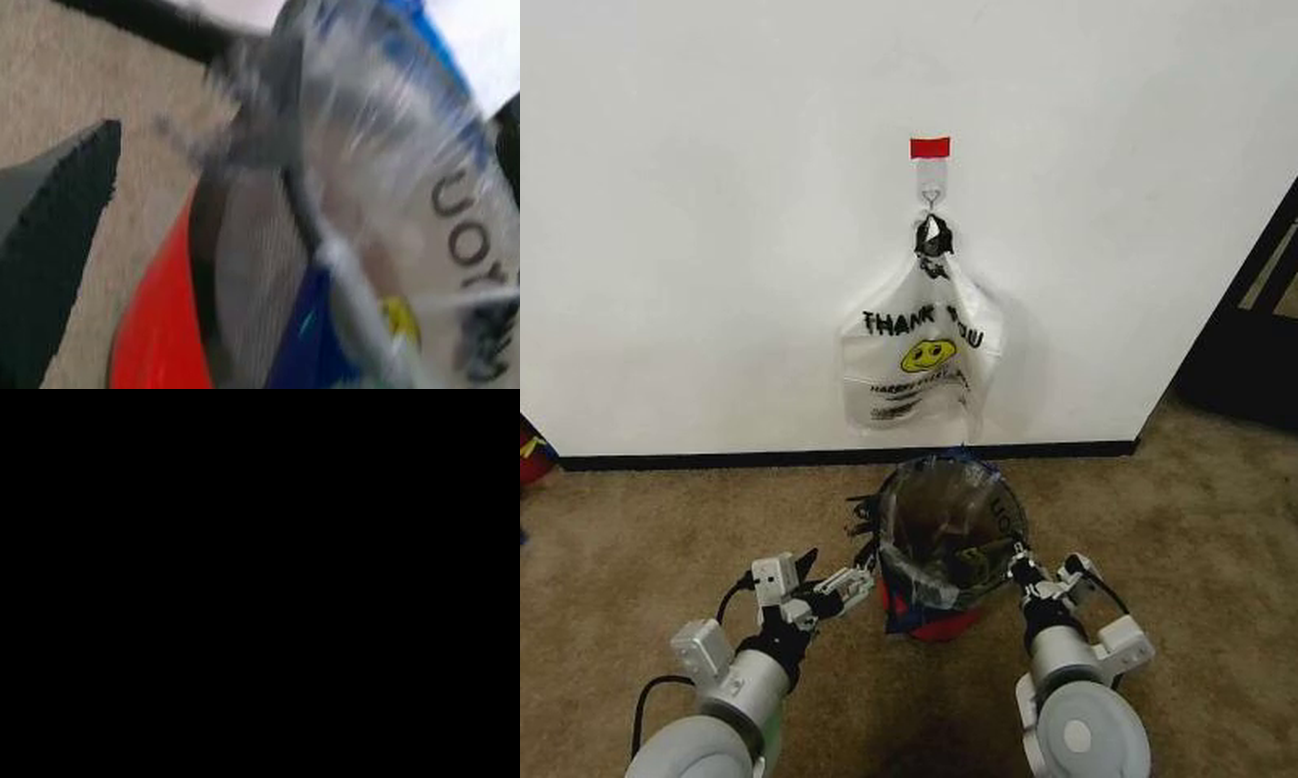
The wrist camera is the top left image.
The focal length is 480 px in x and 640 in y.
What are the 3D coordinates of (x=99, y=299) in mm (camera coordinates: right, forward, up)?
(-138, 423, -68)

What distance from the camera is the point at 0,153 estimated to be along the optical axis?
416mm

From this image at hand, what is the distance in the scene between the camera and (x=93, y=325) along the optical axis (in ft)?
1.356

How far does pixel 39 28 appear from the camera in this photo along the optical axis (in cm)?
47.9

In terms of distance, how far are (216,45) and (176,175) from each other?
14.8 centimetres

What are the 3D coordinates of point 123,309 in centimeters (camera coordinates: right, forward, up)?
(-12.0, 43.2, -7.5)

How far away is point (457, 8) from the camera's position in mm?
597

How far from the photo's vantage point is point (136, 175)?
48.5 centimetres

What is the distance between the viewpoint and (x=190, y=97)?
569 millimetres

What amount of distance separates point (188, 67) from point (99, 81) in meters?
0.120

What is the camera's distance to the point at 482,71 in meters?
0.693

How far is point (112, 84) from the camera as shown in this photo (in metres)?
0.506

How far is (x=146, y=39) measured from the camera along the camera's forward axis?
0.554 metres

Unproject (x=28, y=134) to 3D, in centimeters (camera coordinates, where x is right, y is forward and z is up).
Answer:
(-21.1, 43.6, 4.2)
